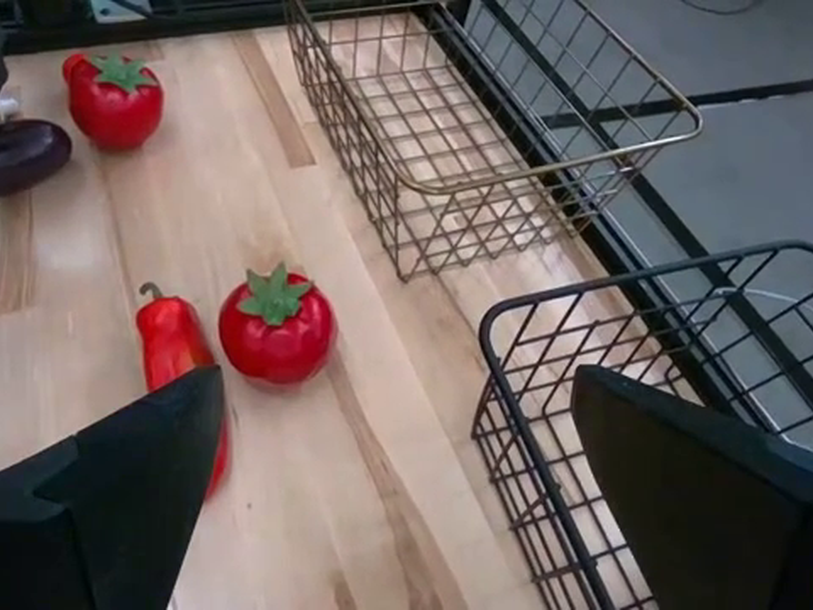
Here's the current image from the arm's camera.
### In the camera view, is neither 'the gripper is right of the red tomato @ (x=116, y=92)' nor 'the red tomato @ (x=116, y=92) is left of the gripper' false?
yes

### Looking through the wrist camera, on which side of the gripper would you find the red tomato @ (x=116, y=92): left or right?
left

